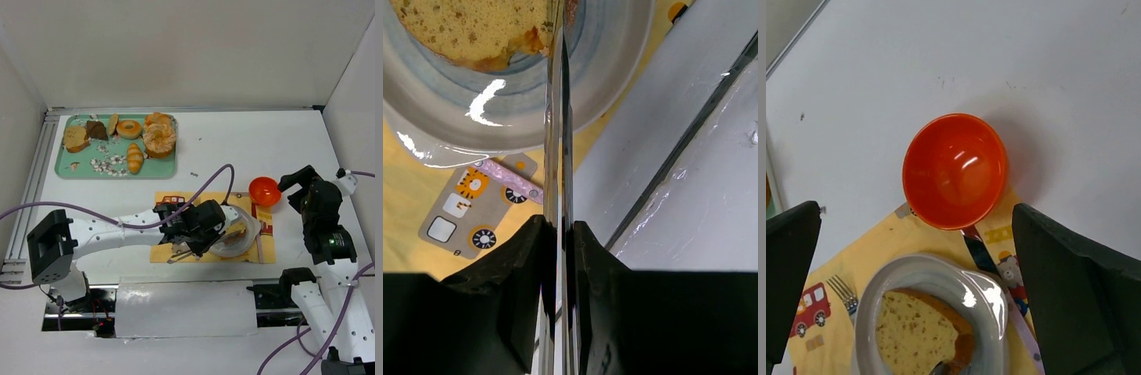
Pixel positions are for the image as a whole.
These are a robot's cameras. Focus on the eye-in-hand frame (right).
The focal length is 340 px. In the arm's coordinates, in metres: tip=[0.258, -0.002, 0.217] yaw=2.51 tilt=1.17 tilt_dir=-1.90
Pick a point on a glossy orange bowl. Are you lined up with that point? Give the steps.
Glossy orange bowl: at (954, 170)
Going straight down, the gripper lands at: (1047, 224)
Error right in the picture ≈ -0.080 m
Error up in the picture ≈ 0.055 m
Picture right, in the arm's axes = (cos(yaw), sin(yaw)) = (cos(2.51), sin(2.51)) = (-0.807, 0.590)
Picture up, in the arm's axes = (-sin(yaw), cos(yaw)) = (-0.590, -0.807)
Move = error right × picture right + error up × picture up = -0.080 × (-0.807, 0.590) + 0.055 × (-0.590, -0.807) = (0.032, -0.092) m
Target = tip + move = (0.258, -0.002) + (0.032, -0.092) = (0.290, -0.094) m
Length of the move = √(0.032² + (-0.092)²) = 0.097 m
Lined up (within 0.02 m)? 0.097 ≥ 0.02, so no
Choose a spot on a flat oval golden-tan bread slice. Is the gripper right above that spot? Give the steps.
Flat oval golden-tan bread slice: at (915, 337)
Going straight down, the gripper lands at: (1047, 224)
Error right in the picture ≈ -0.126 m
Error up in the picture ≈ -0.112 m
Picture right, in the arm's axes = (cos(yaw), sin(yaw)) = (cos(2.51), sin(2.51)) = (-0.807, 0.590)
Picture up, in the arm's axes = (-sin(yaw), cos(yaw)) = (-0.590, -0.807)
Move = error right × picture right + error up × picture up = -0.126 × (-0.807, 0.590) + (-0.112) × (-0.590, -0.807) = (0.168, 0.016) m
Target = tip + move = (0.258, -0.002) + (0.168, 0.016) = (0.426, 0.014) m
Length of the move = √(0.168² + 0.016²) = 0.169 m
Lined up (within 0.02 m)? 0.169 ≥ 0.02, so no
